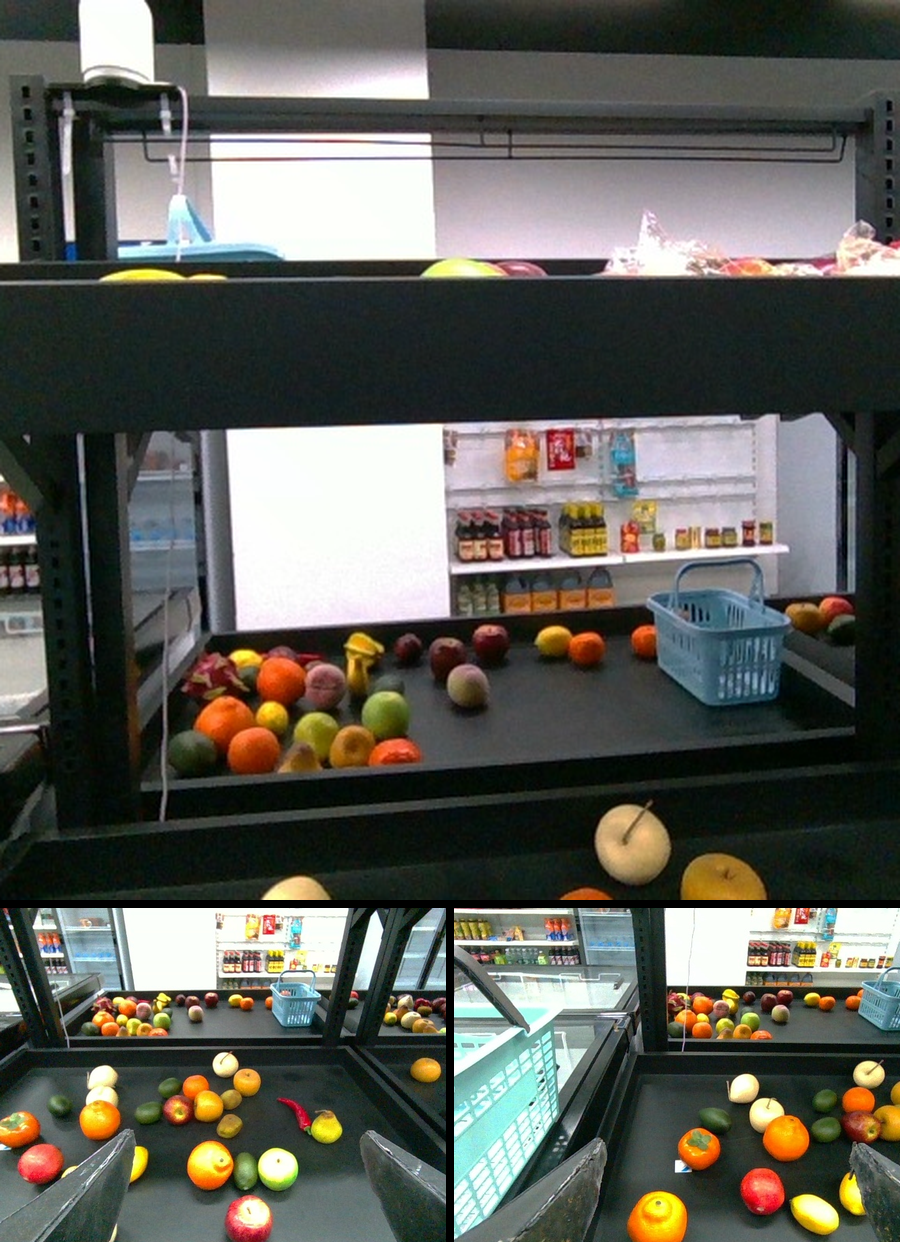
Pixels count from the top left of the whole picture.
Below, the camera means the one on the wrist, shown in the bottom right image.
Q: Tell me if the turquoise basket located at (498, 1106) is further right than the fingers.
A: No.
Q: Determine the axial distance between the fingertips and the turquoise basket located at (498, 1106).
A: Around 22.4 cm.
